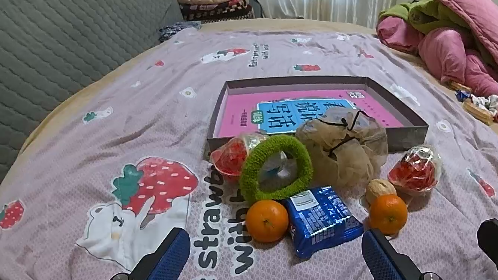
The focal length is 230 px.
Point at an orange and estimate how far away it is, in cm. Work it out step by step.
Position in the image: (267, 221)
Edge pixels: (245, 221), (288, 221)
Size in pixels = 288 − 245 = 43 px
Actual size ≈ 3.7 cm
Depth = focal length × actual size ÷ size in pixels = 230 × 3.7 ÷ 43 = 19.8 cm
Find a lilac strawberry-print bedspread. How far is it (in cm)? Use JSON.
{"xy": [123, 174], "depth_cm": 24.7}
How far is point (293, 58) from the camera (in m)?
0.62
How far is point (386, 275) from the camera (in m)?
0.08
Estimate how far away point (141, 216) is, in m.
0.21
